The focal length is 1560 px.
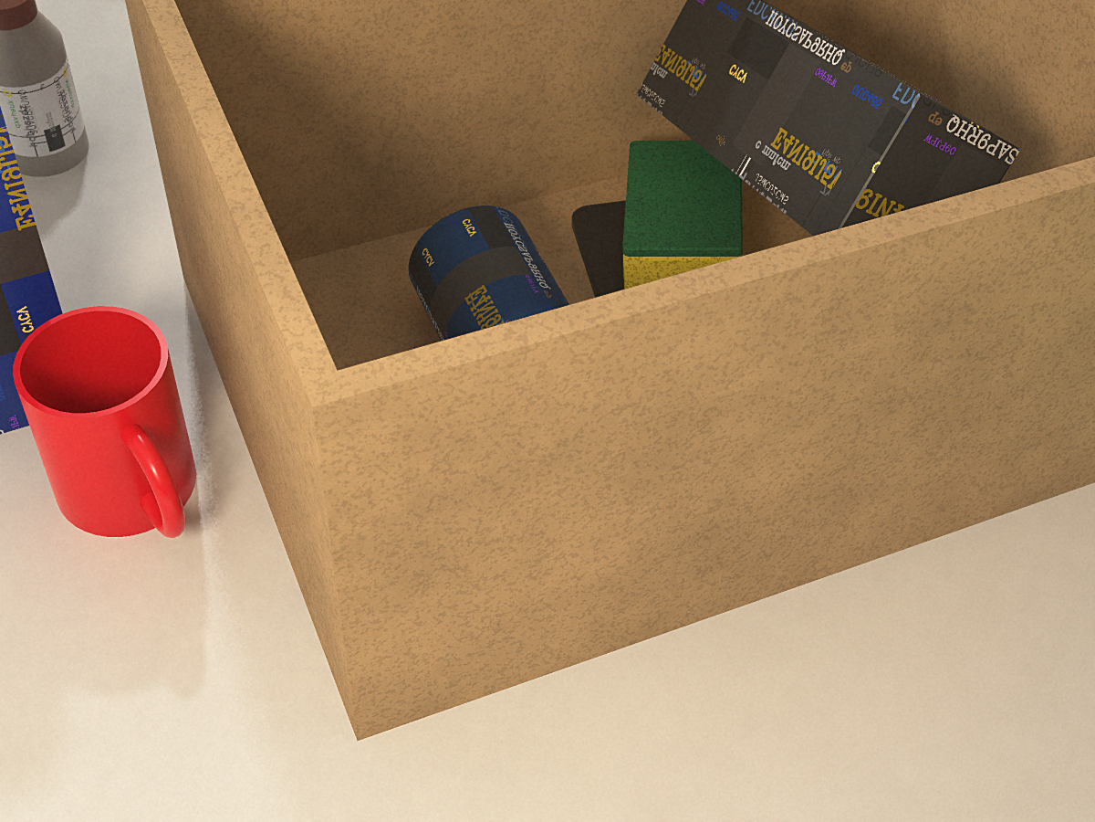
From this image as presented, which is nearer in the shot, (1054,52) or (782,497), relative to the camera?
(782,497)

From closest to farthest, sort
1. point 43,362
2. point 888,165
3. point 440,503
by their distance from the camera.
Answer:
point 440,503
point 888,165
point 43,362

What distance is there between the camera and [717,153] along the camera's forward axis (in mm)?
756

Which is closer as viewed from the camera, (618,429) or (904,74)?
(618,429)

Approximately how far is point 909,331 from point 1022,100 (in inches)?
8.10

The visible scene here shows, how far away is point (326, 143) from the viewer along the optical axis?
799mm

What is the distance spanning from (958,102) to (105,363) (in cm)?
44.5

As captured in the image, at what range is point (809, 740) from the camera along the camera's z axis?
26.48 inches

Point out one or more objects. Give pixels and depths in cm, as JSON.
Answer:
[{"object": "sponge", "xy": [678, 211], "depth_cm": 81.9}, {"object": "mug", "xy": [115, 438], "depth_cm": 68.0}]

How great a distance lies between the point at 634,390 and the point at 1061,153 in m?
0.293

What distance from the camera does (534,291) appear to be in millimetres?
750

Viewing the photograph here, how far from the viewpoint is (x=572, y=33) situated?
81.0 centimetres

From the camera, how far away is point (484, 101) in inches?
32.30

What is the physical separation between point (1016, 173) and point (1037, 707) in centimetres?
26.2

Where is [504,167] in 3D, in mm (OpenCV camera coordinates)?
(-24, -134, 860)

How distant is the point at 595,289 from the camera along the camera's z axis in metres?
0.833

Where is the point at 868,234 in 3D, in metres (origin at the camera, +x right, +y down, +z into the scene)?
(0.115, -0.063, 0.558)

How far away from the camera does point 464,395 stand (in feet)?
1.723
